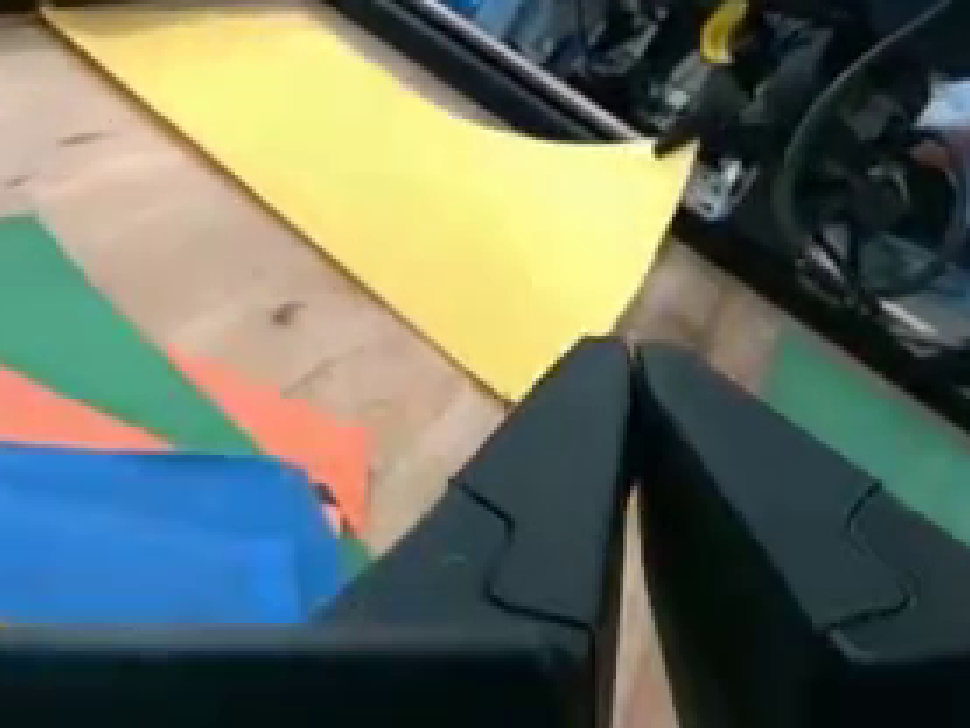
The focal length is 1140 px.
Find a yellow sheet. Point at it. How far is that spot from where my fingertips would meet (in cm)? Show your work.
Where the fingertips would meet: at (617, 397), depth ≈ 11.0 cm
Yellow sheet: at (492, 225), depth ≈ 59.8 cm
Ahead = object depth − fingertip depth = 59.8 − 11.0 = 48.8 cm
Right of the fingertips ≈ -2.1 cm
Down from the fingertips ≈ -0.5 cm
Distance = √(ahead² + right² + down²) = √(48.8² + (-2.1)² + (-0.5)²) = 48.8 cm
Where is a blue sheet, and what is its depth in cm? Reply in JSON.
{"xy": [40, 537], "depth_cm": 27.4}
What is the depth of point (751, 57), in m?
0.574
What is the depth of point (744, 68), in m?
0.580
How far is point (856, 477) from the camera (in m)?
0.076
